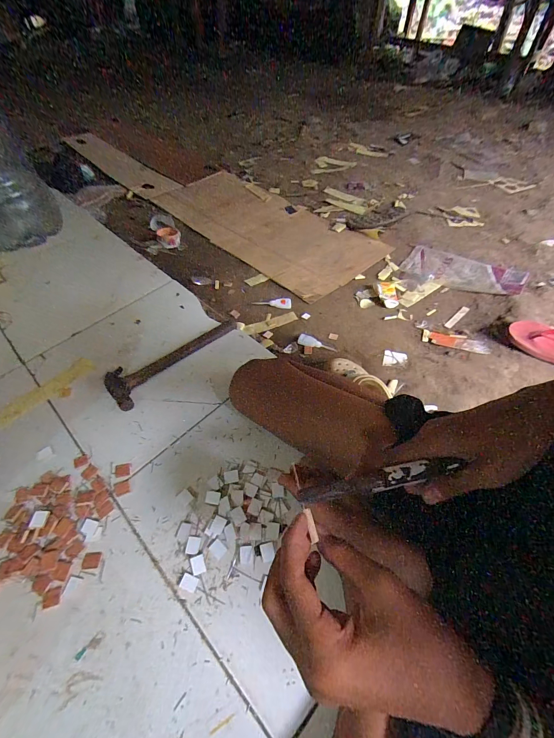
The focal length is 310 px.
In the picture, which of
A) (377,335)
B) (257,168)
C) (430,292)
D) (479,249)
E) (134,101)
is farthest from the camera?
(257,168)

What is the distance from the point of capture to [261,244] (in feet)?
3.972

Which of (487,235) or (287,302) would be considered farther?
(487,235)

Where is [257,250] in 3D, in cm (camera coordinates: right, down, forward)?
(-7.3, -44.4, 116.9)

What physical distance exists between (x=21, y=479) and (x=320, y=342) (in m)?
0.688

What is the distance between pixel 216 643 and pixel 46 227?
45.60 inches

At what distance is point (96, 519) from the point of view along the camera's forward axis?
480 mm

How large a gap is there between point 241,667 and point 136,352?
22.80 inches

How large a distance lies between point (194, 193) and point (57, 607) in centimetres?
149.7

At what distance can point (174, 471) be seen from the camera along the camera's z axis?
0.526m

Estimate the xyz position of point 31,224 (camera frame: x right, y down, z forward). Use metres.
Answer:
(-0.747, -0.438, 0.945)

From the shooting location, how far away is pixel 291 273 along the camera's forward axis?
1.048 m

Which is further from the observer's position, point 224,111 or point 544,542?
point 224,111

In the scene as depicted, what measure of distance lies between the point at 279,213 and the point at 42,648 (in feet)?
4.776

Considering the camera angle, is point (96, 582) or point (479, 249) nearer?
point (96, 582)

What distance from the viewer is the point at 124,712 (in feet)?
1.174

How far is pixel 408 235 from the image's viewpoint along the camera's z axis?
120.4 cm

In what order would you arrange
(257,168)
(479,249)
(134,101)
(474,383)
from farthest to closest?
(257,168), (134,101), (479,249), (474,383)

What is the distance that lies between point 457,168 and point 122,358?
172.5 centimetres

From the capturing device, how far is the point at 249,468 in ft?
1.715

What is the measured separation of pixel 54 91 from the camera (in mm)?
1332

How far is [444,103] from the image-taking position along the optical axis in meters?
2.119

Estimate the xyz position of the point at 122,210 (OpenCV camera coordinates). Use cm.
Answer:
(-70.6, -72.4, 142.1)
